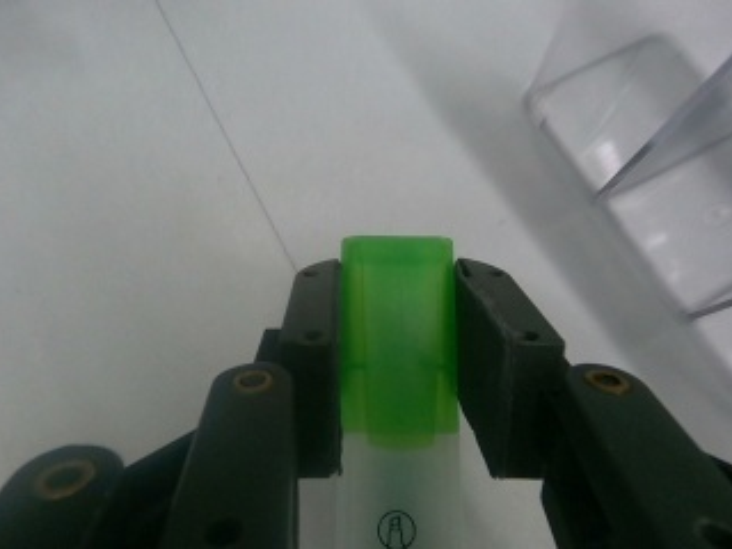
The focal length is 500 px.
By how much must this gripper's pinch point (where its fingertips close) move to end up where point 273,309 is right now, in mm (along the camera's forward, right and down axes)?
(30, -33, 4)

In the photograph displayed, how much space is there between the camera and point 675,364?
13.7cm

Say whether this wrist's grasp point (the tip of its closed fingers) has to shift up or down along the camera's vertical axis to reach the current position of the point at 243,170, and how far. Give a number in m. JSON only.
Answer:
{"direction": "up", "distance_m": 0.039}

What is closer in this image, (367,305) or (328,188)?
(367,305)

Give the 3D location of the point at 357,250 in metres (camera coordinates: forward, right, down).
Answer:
(0.091, -0.002, -0.004)

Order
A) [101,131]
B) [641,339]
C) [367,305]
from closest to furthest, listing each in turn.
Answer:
[367,305], [641,339], [101,131]

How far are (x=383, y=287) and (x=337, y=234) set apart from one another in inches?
2.51

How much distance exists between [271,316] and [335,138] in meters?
0.06

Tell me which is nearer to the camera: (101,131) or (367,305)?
(367,305)

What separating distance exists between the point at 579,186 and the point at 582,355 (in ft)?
0.17

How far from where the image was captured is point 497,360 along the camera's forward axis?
7.4 centimetres

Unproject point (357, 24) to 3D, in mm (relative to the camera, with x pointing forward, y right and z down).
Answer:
(173, -3, -88)

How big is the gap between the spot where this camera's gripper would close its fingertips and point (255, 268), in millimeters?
52

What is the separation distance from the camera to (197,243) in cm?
14.8

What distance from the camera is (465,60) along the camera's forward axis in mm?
168

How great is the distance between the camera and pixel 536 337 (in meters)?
0.07

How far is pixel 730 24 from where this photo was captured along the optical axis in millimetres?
173

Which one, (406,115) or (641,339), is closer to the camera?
(641,339)

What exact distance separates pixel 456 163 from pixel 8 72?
0.512 ft

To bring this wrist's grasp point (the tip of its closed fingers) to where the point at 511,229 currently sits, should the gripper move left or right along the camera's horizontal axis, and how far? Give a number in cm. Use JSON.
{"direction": "right", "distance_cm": 3.7}

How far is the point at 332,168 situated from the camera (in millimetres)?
156

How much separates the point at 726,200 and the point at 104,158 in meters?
0.19

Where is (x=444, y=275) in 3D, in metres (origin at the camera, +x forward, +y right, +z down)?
(0.090, 0.014, 0.000)

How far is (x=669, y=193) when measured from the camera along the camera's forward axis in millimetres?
152

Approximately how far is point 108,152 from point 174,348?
7.0 cm

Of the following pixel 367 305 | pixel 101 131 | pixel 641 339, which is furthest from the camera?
pixel 101 131

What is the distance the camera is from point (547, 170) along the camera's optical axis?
155 millimetres
